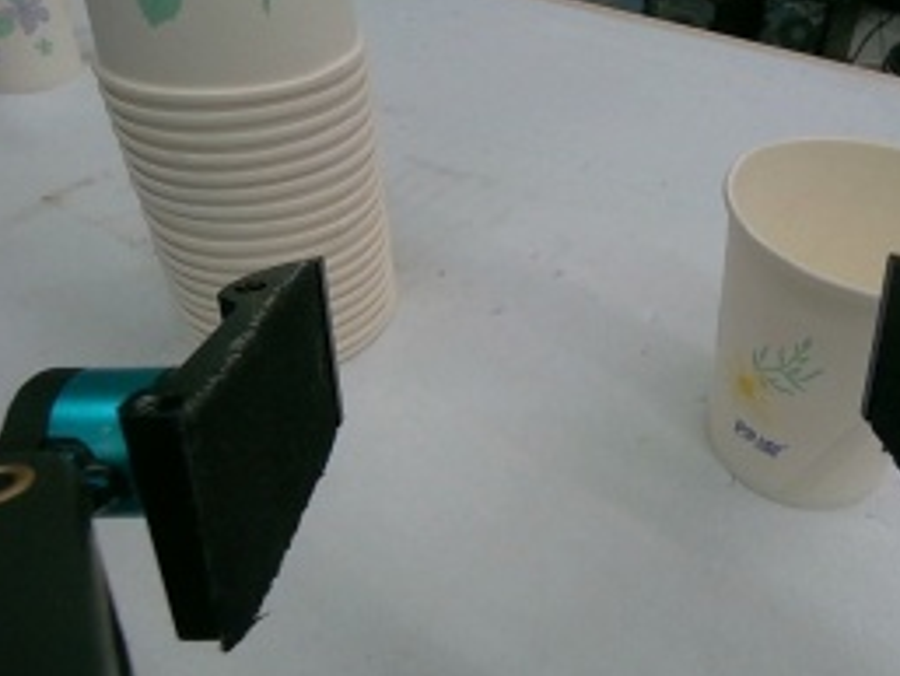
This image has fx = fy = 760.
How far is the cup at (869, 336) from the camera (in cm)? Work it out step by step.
Real span ≈ 9.8 cm
Endpoints: (856, 503), (885, 144)
Span in the image = √((885 − 856)² + (503 − 144)²) = 360 px
Depth = focal length × real span / span in the image = 760 × 9.8 / 360 = 20.7 cm
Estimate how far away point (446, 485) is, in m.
0.213
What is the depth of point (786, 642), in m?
0.180
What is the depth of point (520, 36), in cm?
48.9
